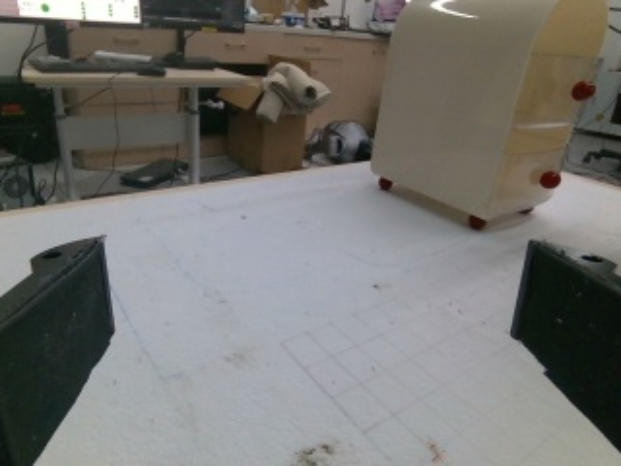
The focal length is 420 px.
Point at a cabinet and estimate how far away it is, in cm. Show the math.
Position in the image: (480, 107)
Opposite edges: (383, 89), (575, 120)
Size in pixels = sqrt((575 - 383)^2 + (120 - 89)^2) = 194 px
True size ≈ 19.0 cm
Depth = focal length * true size / size in pixels = 420 * 19.0 / 194 = 41.1 cm
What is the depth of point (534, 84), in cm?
36.4
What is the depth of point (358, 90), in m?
3.367
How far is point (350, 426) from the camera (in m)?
0.201
